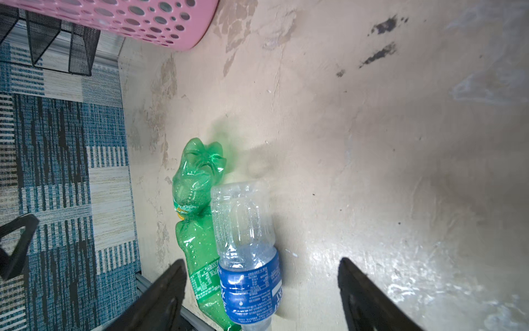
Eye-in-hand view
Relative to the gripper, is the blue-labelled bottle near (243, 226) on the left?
Yes
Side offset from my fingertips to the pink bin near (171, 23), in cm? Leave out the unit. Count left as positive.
+11.4
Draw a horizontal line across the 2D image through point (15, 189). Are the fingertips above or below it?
Below
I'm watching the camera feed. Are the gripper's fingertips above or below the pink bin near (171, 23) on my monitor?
Below
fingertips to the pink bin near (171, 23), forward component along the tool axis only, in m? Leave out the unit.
0.234
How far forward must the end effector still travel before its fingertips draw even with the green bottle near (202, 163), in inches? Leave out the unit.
5.2
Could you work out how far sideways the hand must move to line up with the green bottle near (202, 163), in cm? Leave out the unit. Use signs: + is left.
+6.5
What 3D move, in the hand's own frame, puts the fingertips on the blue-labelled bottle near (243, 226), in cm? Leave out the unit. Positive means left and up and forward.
(+1.5, -3.7, +6.6)
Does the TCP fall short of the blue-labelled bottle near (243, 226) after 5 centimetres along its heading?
Yes
